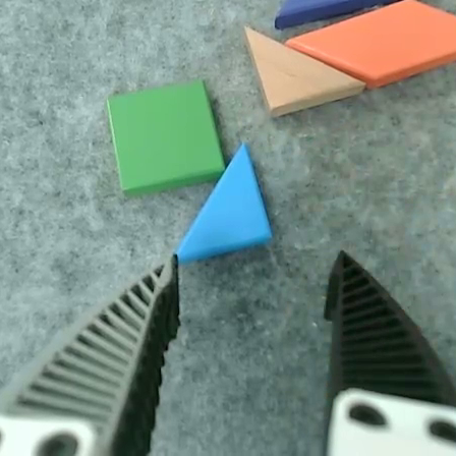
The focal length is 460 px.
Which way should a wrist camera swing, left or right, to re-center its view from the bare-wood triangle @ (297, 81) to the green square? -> left
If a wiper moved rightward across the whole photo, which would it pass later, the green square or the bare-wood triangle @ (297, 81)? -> the bare-wood triangle
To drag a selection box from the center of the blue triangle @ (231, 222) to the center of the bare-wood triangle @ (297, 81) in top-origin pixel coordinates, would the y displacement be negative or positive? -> negative
